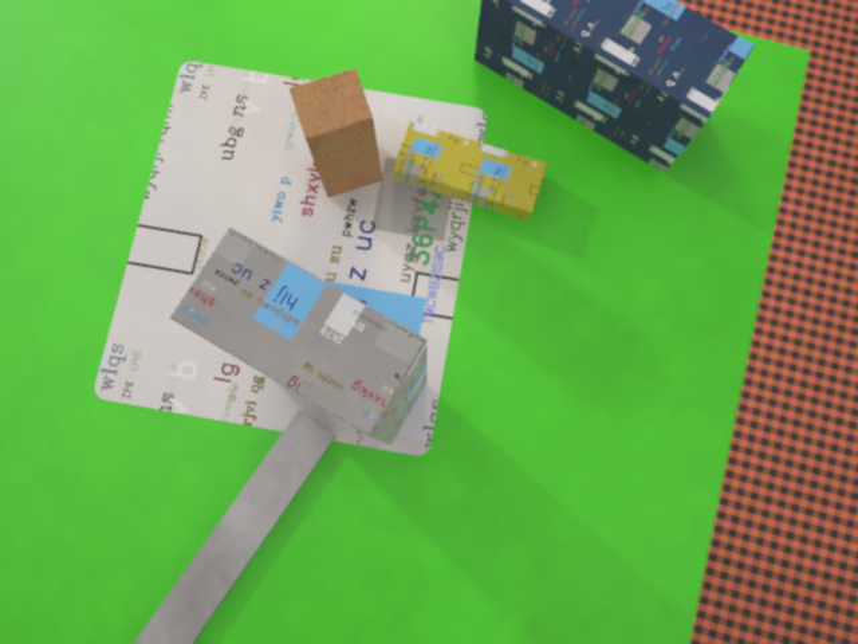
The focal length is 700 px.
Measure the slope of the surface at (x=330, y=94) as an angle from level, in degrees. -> about 0 deg
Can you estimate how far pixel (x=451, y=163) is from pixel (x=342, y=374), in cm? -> about 26 cm
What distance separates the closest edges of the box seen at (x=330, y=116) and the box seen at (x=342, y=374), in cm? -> about 9 cm
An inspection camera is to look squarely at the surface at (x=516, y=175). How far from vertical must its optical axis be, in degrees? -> about 0 deg
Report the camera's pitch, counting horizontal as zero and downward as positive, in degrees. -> about 79 deg
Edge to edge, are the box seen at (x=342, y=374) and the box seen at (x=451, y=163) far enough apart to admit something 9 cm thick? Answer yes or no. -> yes
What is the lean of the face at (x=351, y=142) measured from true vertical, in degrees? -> about 0 deg
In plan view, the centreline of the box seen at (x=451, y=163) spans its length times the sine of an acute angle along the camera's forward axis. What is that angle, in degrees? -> about 18 deg
